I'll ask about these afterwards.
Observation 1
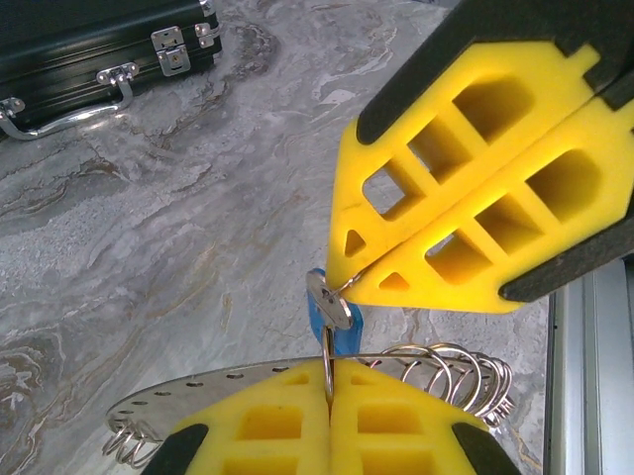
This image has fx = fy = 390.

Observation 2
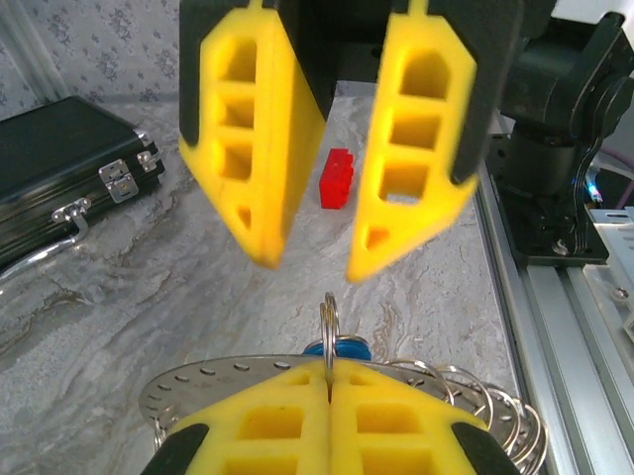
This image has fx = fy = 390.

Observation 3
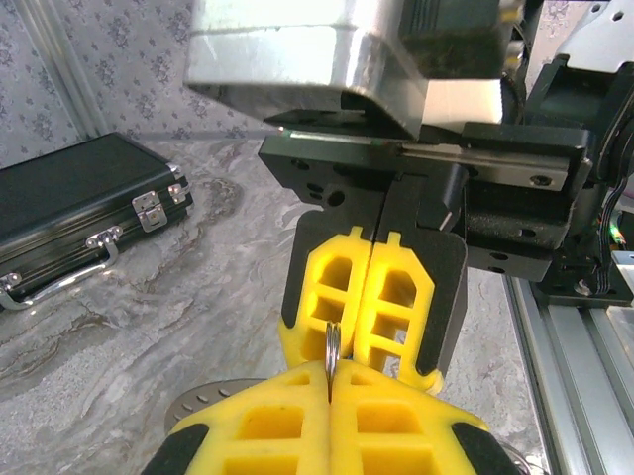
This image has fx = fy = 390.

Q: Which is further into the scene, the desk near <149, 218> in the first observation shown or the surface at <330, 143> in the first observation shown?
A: The surface at <330, 143> in the first observation shown
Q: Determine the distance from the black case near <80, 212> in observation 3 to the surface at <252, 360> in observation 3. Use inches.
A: 8.9 in
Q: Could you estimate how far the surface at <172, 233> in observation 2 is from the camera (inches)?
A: 15.0 in
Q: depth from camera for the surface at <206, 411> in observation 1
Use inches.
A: 2.7 in
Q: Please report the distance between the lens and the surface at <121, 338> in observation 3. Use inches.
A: 12.6 in
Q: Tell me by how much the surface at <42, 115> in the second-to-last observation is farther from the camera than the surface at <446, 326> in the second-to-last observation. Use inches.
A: 7.0 in
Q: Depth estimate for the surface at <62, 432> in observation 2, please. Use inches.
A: 9.6 in
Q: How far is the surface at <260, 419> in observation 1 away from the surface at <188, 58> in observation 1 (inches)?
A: 14.7 in
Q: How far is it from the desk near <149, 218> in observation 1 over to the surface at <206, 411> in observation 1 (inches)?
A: 9.8 in
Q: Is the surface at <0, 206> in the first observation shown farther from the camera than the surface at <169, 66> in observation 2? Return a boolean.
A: False
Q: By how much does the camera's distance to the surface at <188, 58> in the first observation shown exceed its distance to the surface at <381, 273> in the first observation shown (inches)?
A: 11.0 in
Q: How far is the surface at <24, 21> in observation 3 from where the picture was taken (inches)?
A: 25.6 in
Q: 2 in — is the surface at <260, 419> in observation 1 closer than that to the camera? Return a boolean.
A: False
